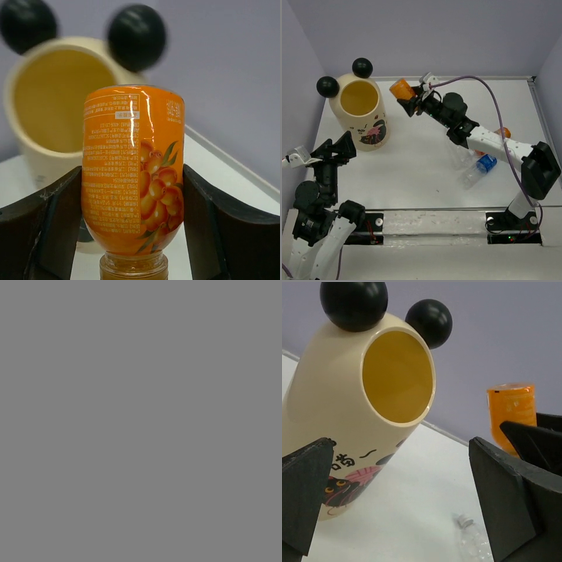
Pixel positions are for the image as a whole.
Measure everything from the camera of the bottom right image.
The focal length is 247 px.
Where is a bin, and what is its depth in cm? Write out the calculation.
Location: (327, 430)
Endpoints: (294, 374), (423, 419)
Size in pixels = √((423 - 294)² + (419 - 374)²) = 137 px
Actual size ≈ 18.2 cm
Depth = focal length × actual size / size in pixels = 247 × 18.2 / 137 = 32.8 cm
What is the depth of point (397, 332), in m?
0.32
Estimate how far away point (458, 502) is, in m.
0.66
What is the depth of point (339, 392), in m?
0.28
